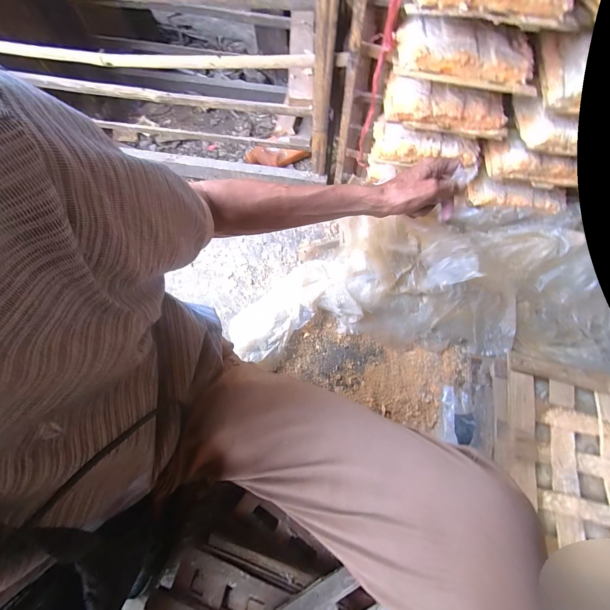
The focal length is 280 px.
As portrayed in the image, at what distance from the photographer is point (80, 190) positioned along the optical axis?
157 millimetres

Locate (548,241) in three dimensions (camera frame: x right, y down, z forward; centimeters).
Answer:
(49.9, -13.1, 58.2)

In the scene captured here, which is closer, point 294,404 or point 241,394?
point 294,404

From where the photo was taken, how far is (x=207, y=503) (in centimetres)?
57.8

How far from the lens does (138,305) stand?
10.18 inches

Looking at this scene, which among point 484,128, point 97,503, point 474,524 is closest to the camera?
point 474,524

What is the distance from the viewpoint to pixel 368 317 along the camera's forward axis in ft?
2.317

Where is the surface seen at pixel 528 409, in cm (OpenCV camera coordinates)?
(36.5, 17.0, 46.4)

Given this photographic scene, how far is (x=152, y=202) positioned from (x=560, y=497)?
0.654 meters

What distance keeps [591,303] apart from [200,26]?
141.7 cm

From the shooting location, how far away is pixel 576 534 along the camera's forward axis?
1.350ft

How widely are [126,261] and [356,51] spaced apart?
1.811ft

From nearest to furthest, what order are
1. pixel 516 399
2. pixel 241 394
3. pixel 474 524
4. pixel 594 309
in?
pixel 474 524, pixel 241 394, pixel 516 399, pixel 594 309

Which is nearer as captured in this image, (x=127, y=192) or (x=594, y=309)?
(x=127, y=192)

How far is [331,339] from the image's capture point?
2.347 ft

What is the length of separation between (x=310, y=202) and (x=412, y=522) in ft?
1.230

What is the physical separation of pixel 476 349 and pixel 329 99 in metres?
0.654

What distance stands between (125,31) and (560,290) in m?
1.355

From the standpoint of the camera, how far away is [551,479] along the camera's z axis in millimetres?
436

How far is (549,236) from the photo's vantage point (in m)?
0.580

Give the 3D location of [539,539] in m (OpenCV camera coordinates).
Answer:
(0.157, 0.156, 0.190)

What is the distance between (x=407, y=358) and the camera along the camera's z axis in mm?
693

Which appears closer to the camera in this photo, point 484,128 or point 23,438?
point 23,438
